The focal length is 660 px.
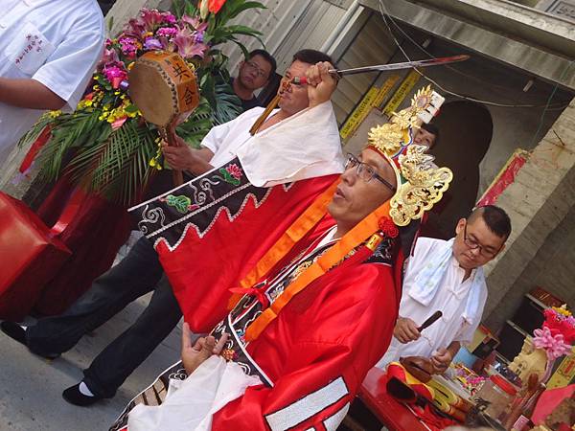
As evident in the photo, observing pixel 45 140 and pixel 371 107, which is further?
pixel 371 107

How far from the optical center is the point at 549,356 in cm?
293

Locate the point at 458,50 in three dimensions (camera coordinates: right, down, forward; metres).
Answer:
(2.23, -2.15, 8.61)

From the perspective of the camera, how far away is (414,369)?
285 centimetres

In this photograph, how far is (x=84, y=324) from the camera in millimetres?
3701

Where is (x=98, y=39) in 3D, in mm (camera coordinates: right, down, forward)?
(-869, -807, 3037)

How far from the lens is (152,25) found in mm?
4293

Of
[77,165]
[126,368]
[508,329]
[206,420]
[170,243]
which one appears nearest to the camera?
[206,420]

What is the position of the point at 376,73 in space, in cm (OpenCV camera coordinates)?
(124, -199, 926)

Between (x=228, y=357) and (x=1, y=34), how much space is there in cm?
170

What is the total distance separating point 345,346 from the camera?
6.48ft

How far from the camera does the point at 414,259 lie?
14.3 ft

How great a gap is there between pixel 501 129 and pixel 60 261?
19.9ft

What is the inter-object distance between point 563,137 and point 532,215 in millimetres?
845

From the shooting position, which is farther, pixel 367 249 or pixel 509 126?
pixel 509 126

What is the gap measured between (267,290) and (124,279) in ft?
4.95

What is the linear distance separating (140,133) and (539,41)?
15.4 ft

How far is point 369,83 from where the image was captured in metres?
9.23

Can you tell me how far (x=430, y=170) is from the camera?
2281 mm

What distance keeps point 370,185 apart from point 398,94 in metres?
6.85

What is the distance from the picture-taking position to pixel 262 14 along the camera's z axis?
9.30 metres

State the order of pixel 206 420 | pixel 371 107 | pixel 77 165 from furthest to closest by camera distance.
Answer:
pixel 371 107
pixel 77 165
pixel 206 420
